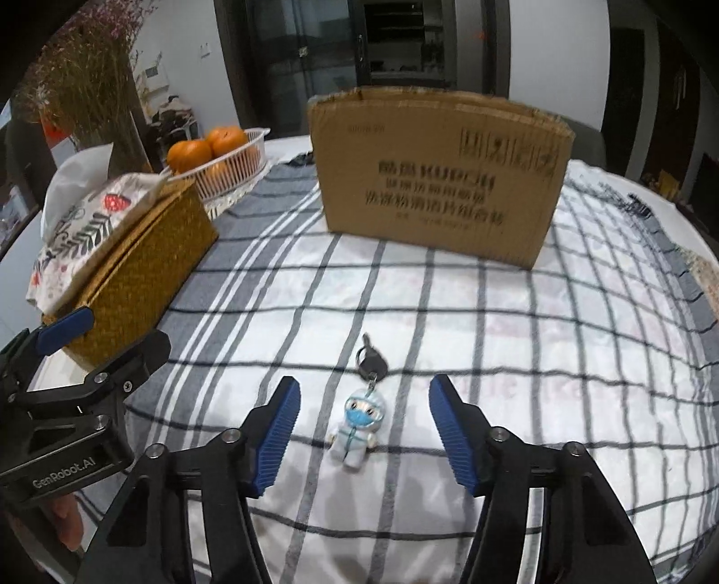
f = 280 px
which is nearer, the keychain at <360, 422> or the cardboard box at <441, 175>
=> the keychain
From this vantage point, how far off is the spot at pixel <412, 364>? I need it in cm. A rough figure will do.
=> around 20cm
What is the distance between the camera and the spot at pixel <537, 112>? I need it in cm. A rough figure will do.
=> around 21cm
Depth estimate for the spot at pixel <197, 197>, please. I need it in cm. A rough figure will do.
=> around 29cm
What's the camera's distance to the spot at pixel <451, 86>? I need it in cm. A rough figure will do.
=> around 115cm
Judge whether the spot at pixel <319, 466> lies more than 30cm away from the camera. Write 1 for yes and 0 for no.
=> 0
